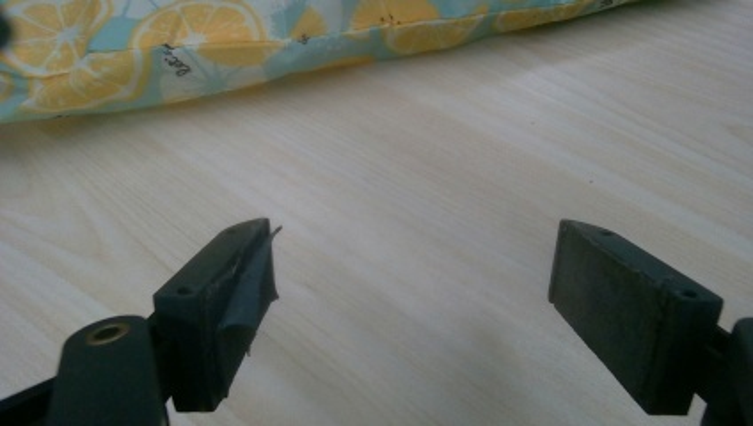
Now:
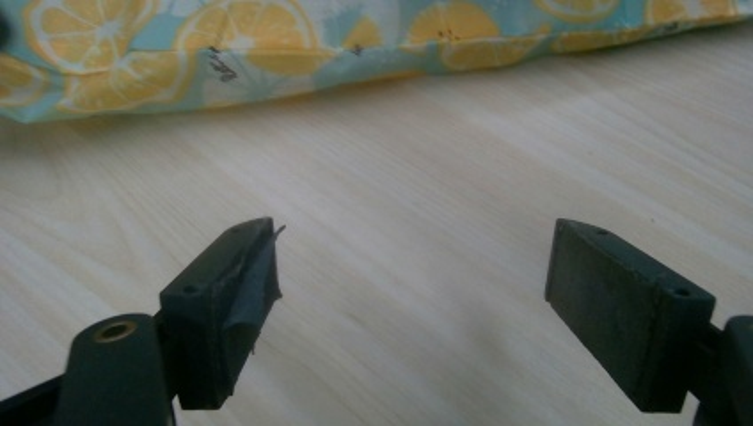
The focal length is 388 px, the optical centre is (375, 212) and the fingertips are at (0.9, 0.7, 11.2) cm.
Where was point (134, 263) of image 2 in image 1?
[102, 250]
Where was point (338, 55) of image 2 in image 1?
[286, 45]
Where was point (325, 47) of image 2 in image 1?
[273, 38]
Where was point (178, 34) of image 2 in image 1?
[133, 34]
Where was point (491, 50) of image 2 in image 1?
[433, 32]
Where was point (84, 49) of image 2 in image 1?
[45, 53]
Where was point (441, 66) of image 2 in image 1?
[388, 51]
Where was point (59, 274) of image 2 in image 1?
[31, 263]
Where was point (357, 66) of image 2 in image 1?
[305, 55]
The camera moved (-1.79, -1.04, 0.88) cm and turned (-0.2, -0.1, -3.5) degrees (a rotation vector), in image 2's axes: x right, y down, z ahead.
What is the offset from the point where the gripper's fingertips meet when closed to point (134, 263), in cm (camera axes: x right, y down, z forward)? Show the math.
Same point in image 1: (102, 250)
Lens distortion: small
Corrected for the turn = (102, 250) rotated by (0.2, 0.1, 3.5) degrees = (101, 232)
Parallax in x = 101 − 134 = -33 px
Pixels from centre = 101 − 375 = -274 px
Depth = (focal length × move right − pixels from centre × move ahead) / parallax = (388 × (-1.79) − (-274) × 0.88) / (-33) = (-694.52 − (-241.12)) / (-33) = -453.4 / (-33) = 13.7 cm
Right of the camera = (x − centre x) × depth / focal length = (134 − 375) × 13.7 / 388 = -8.5 cm
Down from the camera = (y − centre y) × depth / focal length = (263 − 212) × 13.7 / 388 = 1.8 cm
From the fingertips = (right, down, depth) − fingertips = (-8.5, 1.8, 13.7) − (0.9, 0.7, 11.2) = (-9.4, 1.1, 2.5) cm
Between the fingers? no
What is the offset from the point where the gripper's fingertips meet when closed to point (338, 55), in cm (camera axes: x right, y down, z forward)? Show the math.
Same point in image 1: (286, 45)
Lens distortion: small
Corrected for the turn = (286, 45) rotated by (0.2, 0.1, 3.5) degrees = (297, 38)
Parallax in x = 297 − 338 = -41 px
Pixels from centre = 297 − 375 = -78 px
Depth = (focal length × move right − pixels from centre × move ahead) / parallax = (388 × (-1.79) − (-78) × 0.88) / (-41) = (-694.52 − (-68.64)) / (-41) = -625.88 / (-41) = 15.3 cm
Right of the camera = (x − centre x) × depth / focal length = (338 − 375) × 15.3 / 388 = -1.5 cm
Down from the camera = (y − centre y) × depth / focal length = (55 − 212) × 15.3 / 388 = -6.2 cm
From the fingertips = (right, down, depth) − fingertips = (-1.5, -6.2, 15.3) − (0.9, 0.7, 11.2) = (-2.4, -6.9, 4.1) cm
Between the fingers? no
